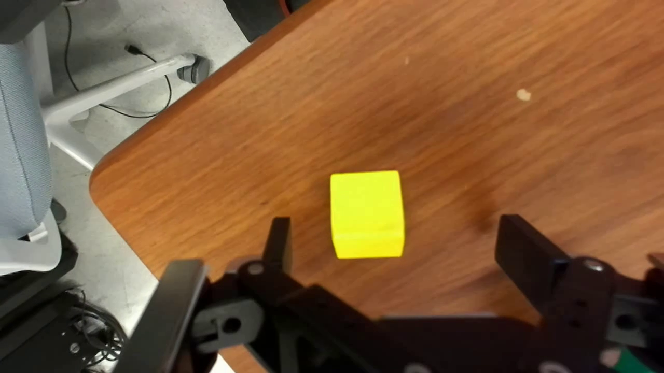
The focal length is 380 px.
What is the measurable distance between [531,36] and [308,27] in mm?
85

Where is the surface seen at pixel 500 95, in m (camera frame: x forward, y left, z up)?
(0.150, -0.066, 0.036)

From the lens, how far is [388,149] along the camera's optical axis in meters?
0.160

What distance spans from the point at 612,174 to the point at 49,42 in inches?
44.90

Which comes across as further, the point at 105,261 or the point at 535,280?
the point at 105,261

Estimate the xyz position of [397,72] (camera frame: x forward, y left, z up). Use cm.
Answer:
(15.1, -2.6, 4.5)

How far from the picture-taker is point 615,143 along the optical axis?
15.1 centimetres

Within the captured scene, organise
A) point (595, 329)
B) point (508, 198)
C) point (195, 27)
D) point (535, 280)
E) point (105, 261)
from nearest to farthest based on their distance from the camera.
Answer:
point (595, 329) < point (535, 280) < point (508, 198) < point (195, 27) < point (105, 261)

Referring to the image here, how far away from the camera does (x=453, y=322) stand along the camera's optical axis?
94 millimetres

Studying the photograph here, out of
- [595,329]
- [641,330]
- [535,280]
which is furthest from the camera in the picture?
[535,280]

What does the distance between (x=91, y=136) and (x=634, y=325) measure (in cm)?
111.1

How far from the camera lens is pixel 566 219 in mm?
162

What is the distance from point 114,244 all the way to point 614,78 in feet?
3.782

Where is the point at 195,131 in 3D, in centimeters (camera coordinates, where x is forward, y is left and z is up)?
(16.6, 5.9, 2.4)

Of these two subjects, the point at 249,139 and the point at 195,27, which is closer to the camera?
the point at 249,139

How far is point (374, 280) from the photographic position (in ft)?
0.587

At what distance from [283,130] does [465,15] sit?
0.084 m

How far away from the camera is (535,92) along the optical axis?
0.148 m

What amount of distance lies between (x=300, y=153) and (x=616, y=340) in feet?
0.417

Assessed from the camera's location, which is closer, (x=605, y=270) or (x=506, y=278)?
(x=605, y=270)

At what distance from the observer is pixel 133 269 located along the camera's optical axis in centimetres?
105.6

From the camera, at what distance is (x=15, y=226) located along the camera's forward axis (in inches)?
21.83

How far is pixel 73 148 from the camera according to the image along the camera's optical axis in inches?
31.33
